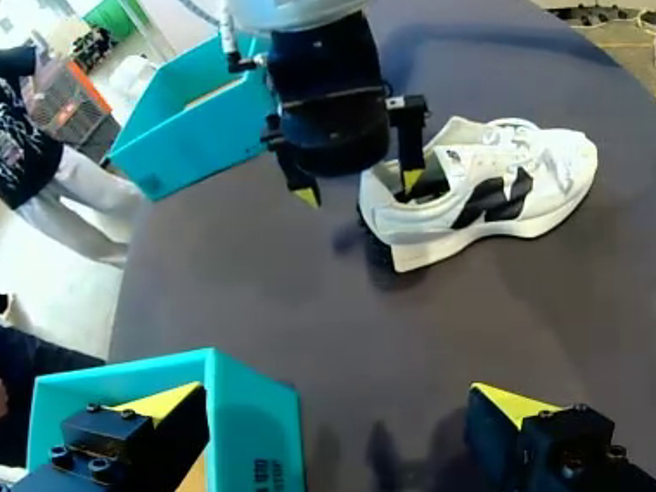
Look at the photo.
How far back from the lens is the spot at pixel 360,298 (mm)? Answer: 399 millimetres
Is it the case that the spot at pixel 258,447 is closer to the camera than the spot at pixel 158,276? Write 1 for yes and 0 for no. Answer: 1
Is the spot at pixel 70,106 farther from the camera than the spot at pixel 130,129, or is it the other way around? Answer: the spot at pixel 70,106
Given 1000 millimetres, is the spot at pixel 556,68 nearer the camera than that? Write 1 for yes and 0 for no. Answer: 1
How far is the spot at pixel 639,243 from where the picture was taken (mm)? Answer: 299 millimetres
